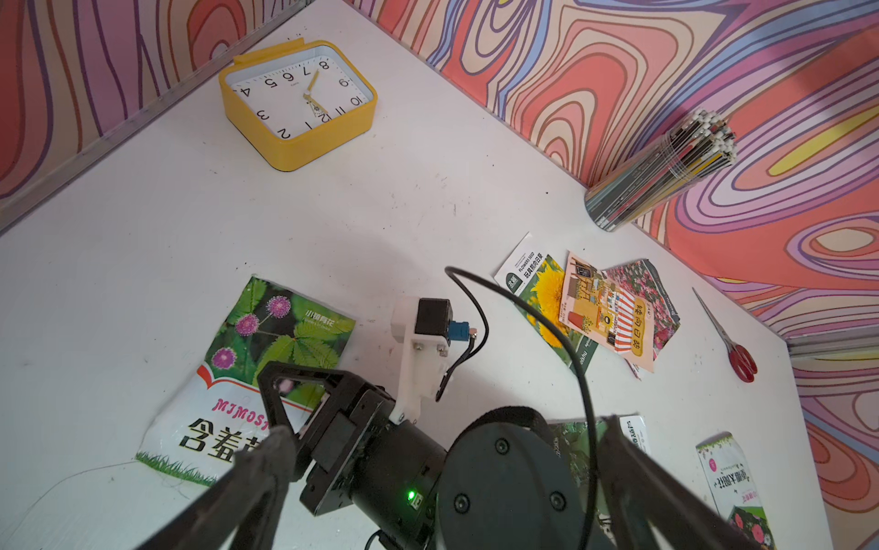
Query: From the tips of the fingers, how far forward along the approach axis is the sunflower packet at (529, 273)? Spell it out.
Result: Three hundred twenty-two millimetres.
Query: Tell me the sideways distance I'd have to cover to line up with the sunflower packet at (529, 273). Spell it out.
Result: Right by one hundred twenty-four millimetres.
